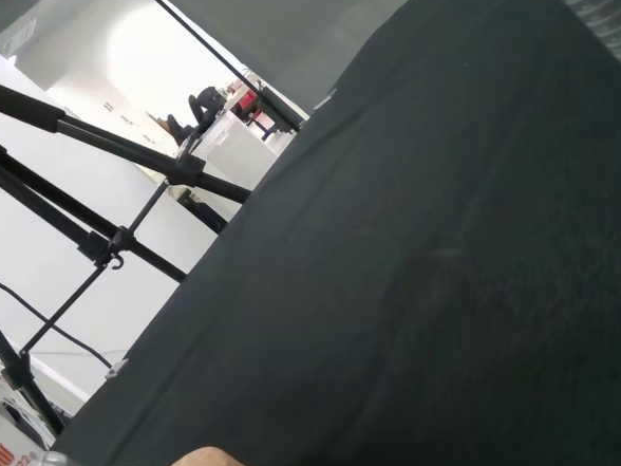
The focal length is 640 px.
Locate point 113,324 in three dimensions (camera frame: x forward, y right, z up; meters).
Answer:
(2.378, -0.723, -0.338)

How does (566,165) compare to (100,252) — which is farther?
(100,252)

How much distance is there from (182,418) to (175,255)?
96.35 inches

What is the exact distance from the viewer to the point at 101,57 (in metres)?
8.06

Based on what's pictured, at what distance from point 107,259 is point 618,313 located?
817mm

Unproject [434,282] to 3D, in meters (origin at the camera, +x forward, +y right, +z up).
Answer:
(0.235, 0.045, -0.018)

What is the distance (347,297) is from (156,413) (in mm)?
182

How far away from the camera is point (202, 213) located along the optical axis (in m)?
3.25

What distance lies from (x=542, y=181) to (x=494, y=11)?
270 mm

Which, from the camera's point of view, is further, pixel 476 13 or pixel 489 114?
pixel 476 13

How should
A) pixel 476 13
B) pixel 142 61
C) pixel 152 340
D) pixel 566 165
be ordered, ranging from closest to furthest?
pixel 566 165 → pixel 476 13 → pixel 152 340 → pixel 142 61

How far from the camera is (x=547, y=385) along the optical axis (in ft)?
0.50

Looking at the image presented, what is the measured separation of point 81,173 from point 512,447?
2559mm

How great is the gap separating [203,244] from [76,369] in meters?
0.80

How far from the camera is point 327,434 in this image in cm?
21.8

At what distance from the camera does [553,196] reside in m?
0.21

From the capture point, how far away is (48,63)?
26.573 feet

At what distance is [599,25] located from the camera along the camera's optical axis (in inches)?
11.19

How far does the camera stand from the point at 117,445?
42.8 centimetres

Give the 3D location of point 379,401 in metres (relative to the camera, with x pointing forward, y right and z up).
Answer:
(0.207, 0.022, -0.054)

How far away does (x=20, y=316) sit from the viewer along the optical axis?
214.1cm

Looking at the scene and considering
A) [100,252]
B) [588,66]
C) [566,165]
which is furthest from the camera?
[100,252]
